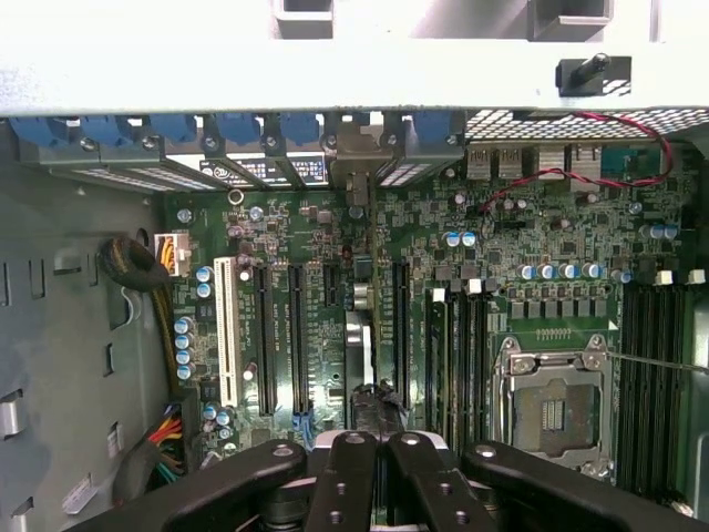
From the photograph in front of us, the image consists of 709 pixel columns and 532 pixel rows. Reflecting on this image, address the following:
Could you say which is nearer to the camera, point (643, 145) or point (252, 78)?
point (252, 78)

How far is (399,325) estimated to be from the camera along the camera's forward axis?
0.860ft

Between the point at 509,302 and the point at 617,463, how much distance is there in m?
0.130

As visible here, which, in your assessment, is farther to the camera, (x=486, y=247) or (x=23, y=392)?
(x=486, y=247)

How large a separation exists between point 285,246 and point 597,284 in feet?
0.631

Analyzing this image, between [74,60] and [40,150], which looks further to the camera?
[40,150]

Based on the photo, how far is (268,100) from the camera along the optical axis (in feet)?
0.346

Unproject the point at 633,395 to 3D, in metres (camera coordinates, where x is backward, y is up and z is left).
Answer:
(-0.273, -0.078, -0.177)

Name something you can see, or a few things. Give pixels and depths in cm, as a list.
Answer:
- gpu [357,355]: 19.5 cm
- CPU socket [554,411]: 27.1 cm

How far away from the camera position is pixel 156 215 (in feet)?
0.829

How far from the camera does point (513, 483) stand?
0.092 m

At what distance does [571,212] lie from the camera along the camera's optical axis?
10.37 inches

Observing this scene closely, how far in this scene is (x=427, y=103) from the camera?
4.23 inches

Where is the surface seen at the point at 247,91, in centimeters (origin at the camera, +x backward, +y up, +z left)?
(-10.5, 4.3, 2.6)

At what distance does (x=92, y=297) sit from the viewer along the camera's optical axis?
0.189 metres

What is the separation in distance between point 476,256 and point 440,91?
16.9 centimetres

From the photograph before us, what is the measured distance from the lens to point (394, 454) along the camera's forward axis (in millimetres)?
103

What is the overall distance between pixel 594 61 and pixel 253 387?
0.233 m
